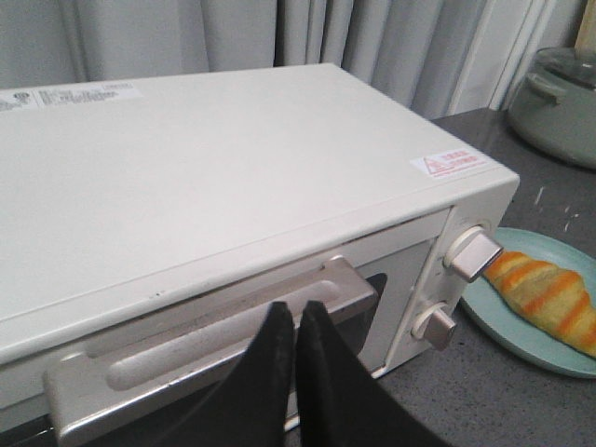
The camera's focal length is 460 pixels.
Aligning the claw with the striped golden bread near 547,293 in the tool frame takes 24.2 centimeters to the right and 16.3 centimeters down.
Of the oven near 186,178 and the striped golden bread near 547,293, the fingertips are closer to the oven.
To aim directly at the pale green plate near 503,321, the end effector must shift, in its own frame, down.
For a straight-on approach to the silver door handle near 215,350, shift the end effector 3.0 centimeters to the left and 4.1 centimeters down.
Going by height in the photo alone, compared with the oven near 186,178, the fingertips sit lower.
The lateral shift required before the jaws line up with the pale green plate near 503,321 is 20.3 centimeters to the right.
